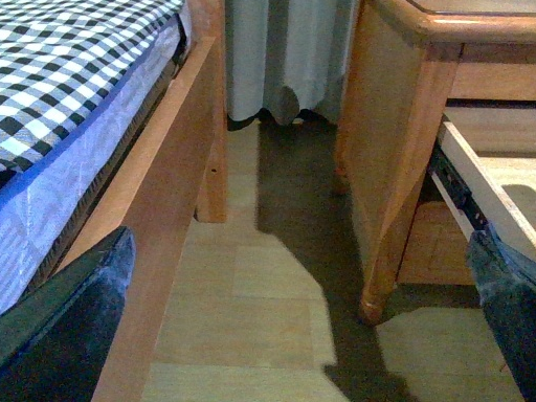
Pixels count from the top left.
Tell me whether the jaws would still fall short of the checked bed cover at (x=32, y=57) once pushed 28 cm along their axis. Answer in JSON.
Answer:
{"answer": false}
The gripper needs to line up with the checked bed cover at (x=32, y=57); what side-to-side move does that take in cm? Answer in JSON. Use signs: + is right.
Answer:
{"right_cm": -16.3}
